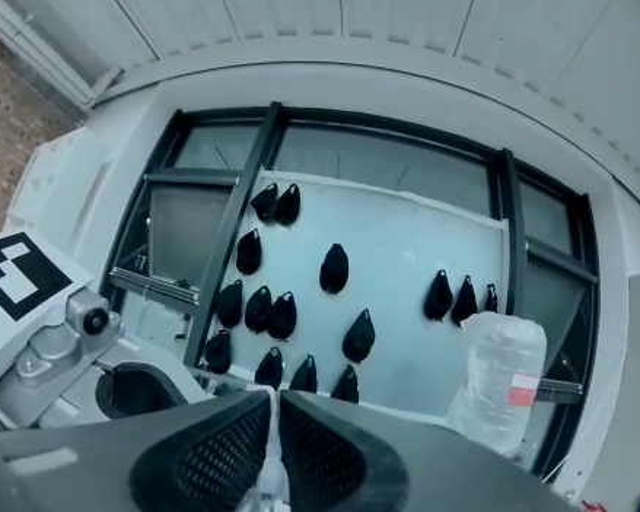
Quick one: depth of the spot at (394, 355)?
Along the camera's viewing axis, the spot at (394, 355) is 107.3 centimetres out.

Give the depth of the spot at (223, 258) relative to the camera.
Along the camera's viewing axis, the spot at (223, 258) is 111.0 centimetres out.

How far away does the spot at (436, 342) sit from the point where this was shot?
The spot at (436, 342) has a depth from the camera of 109.0 centimetres.

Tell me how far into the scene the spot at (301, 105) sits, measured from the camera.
The estimated depth of the spot at (301, 105) from the camera is 147.7 centimetres.

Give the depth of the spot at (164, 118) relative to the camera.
The estimated depth of the spot at (164, 118) from the camera is 140.0 centimetres.

